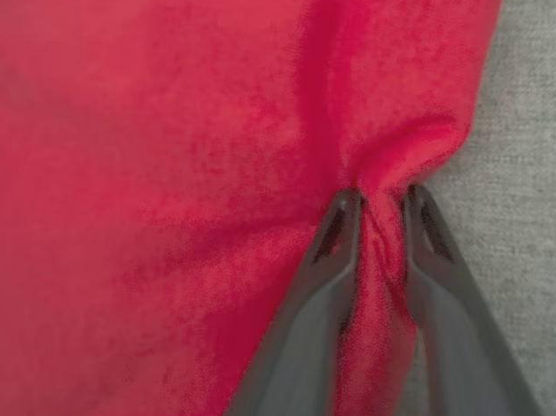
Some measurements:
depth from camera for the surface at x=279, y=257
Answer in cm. That's 10.3 centimetres.
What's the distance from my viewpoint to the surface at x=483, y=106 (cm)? Around 9.2 centimetres.
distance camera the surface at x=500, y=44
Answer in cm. Approximately 9.2 centimetres.
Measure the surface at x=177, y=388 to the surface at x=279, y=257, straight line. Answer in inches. That's roughly 1.5 inches.
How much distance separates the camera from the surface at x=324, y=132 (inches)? Approximately 3.8 inches.
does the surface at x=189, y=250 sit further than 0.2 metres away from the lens no
